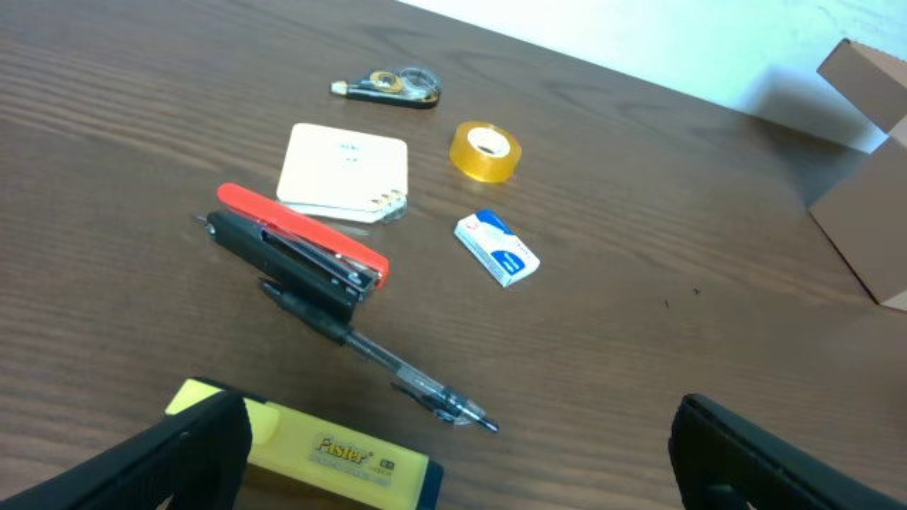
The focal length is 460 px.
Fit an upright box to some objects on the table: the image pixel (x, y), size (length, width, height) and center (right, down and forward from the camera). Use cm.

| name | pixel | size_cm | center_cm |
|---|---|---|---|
| red and black stapler | [323, 267] | [10.1, 4.0, 2.1] | [-8.9, 0.0, 25.2] |
| white eraser | [485, 234] | [5.5, 2.9, 1.6] | [2.7, -0.2, 30.4] |

